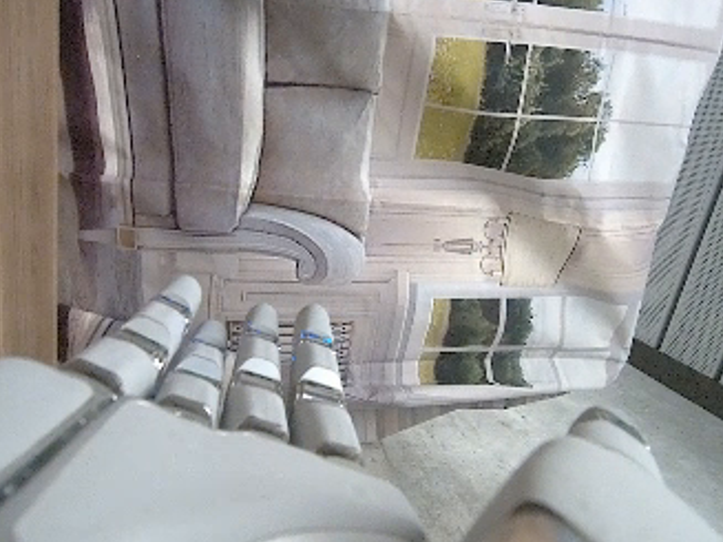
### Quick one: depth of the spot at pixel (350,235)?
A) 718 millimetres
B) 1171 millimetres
A

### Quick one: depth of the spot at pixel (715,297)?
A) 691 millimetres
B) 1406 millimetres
B

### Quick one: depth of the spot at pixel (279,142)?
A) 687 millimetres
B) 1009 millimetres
A

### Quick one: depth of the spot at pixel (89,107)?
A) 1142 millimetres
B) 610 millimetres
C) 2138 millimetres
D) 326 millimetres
B

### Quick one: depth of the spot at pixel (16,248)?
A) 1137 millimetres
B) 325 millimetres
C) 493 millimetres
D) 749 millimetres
C

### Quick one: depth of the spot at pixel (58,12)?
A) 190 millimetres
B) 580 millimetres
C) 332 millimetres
B

